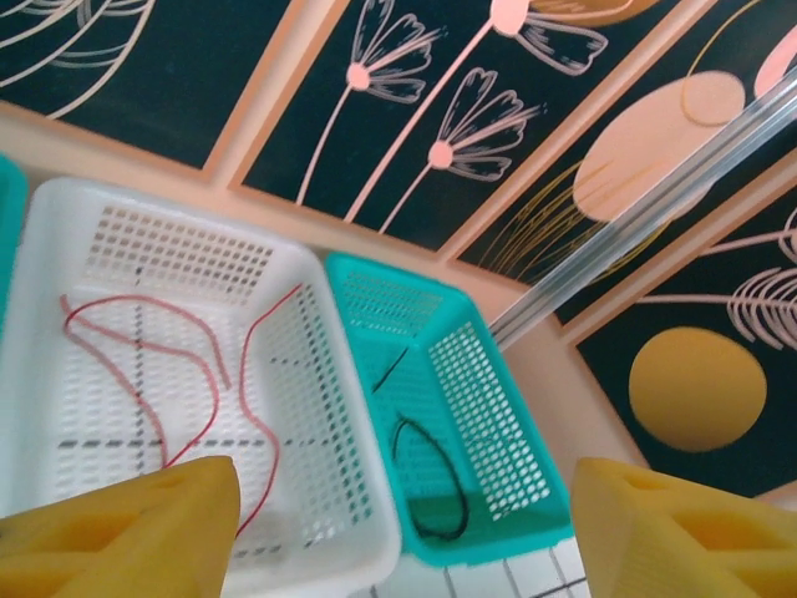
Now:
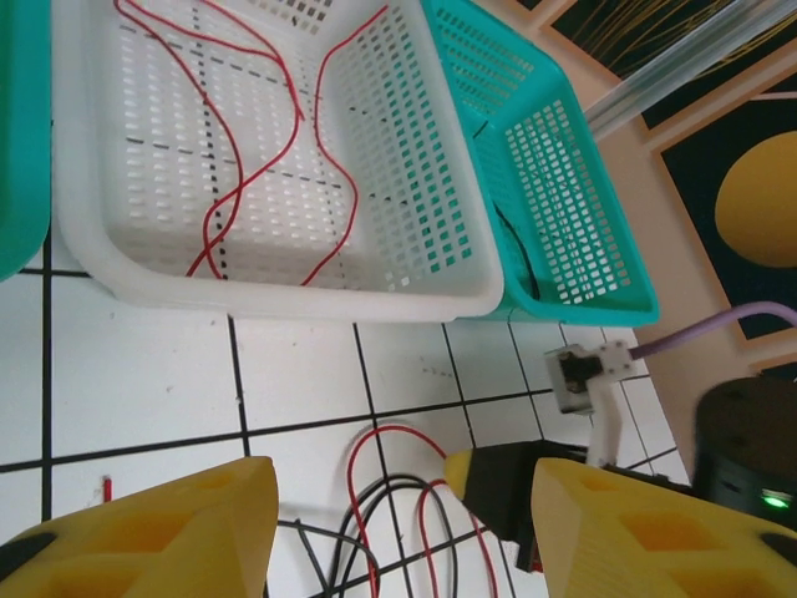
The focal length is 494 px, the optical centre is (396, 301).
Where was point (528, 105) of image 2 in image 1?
[444, 327]
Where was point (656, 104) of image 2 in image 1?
[564, 304]
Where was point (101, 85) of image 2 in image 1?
[44, 400]
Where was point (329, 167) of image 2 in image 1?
[252, 425]
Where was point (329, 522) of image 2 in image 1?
out of view
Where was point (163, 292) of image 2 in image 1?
out of view
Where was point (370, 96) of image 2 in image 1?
[289, 358]
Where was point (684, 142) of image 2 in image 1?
[593, 336]
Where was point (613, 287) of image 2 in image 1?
[535, 498]
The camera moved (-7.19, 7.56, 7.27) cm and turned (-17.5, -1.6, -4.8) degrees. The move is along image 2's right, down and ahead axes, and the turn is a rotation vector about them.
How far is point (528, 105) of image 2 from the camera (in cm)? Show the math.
Match in image 1: (444, 327)
Lens distortion: small
Without the rotation = (444, 327) rotated by (17.5, 1.6, 4.8) degrees = (464, 178)
Parallax in y = 178 − 105 = 73 px
Pixels from centre = 178 − 301 = -123 px
Depth = (focal length × move down − pixels from centre × move ahead) / parallax = (494 × 7.56 − (-123) × 7.27) / 73 = (3734.64 − (-894.21)) / 73 = 4628.85 / 73 = 63.4 cm
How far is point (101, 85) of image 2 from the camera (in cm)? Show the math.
Match in image 1: (44, 400)
Lens distortion: small
Without the rotation = (44, 400) rotated by (17.5, 1.6, 4.8) degrees = (65, 219)
Parallax in y = 219 − 85 = 134 px
Pixels from centre = 219 − 301 = -82 px
Depth = (focal length × move down − pixels from centre × move ahead) / parallax = (494 × 7.56 − (-82) × 7.27) / 134 = (3734.64 − (-596.14)) / 134 = 4330.78 / 134 = 32.3 cm
